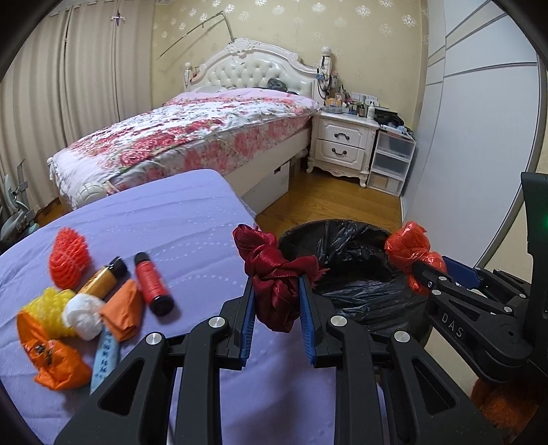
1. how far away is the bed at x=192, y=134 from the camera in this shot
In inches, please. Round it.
approximately 26 inches
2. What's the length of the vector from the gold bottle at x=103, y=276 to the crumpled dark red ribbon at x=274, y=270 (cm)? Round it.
approximately 18 centimetres
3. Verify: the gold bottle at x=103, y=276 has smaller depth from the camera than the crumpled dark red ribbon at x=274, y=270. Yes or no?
no
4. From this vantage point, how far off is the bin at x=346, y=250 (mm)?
approximately 358 millimetres
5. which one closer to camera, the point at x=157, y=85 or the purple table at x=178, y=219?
the purple table at x=178, y=219
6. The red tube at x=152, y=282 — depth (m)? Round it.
approximately 0.15 metres
